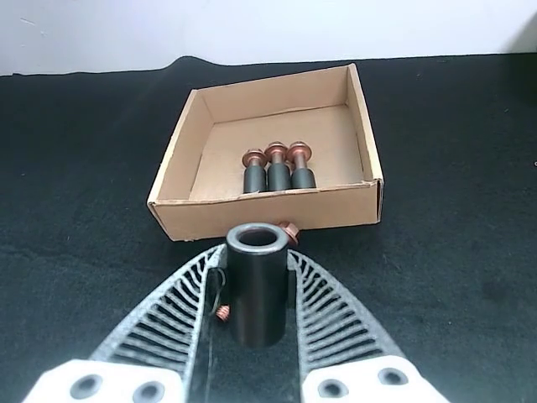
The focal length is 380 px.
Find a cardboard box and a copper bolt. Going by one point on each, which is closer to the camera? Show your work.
Cardboard box: at (317, 108), depth ≈ 36.4 cm
Copper bolt: at (299, 153), depth ≈ 29.7 cm
Compare the depths: 29.7 < 36.4
Answer: copper bolt
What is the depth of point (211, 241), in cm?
28.1
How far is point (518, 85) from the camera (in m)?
0.331
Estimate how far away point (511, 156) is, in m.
0.275
